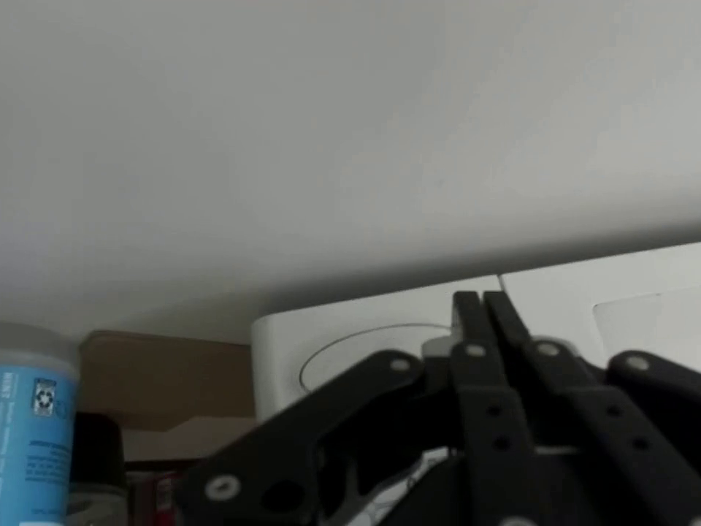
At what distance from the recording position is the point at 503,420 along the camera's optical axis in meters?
0.092

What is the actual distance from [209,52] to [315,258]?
0.102 metres

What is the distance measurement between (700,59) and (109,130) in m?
0.163

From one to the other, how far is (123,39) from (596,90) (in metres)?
0.125

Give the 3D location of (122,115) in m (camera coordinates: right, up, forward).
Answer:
(-0.056, 0.037, 0.136)

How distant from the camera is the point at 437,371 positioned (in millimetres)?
126

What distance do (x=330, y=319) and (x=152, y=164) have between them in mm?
81

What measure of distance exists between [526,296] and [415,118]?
0.085 meters

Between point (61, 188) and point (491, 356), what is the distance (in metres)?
0.127

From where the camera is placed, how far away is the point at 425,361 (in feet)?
0.424

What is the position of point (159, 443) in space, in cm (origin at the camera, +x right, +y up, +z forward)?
(-14.0, -13.3, 40.2)

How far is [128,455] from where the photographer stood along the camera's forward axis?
41.4cm

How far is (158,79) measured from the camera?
5.04 inches

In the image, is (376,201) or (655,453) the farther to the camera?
(376,201)

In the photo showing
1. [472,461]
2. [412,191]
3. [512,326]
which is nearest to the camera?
[472,461]

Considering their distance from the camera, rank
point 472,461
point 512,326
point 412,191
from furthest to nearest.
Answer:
point 412,191 > point 512,326 > point 472,461

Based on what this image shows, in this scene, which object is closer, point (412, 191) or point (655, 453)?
point (655, 453)

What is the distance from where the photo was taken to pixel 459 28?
0.127 metres

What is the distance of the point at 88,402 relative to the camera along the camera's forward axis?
0.304 m

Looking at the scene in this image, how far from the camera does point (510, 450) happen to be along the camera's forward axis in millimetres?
84

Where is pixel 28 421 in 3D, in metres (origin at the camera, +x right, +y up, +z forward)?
(-0.117, -0.058, 0.202)

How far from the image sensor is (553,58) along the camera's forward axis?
14.0 cm

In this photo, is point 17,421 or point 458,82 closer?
point 458,82
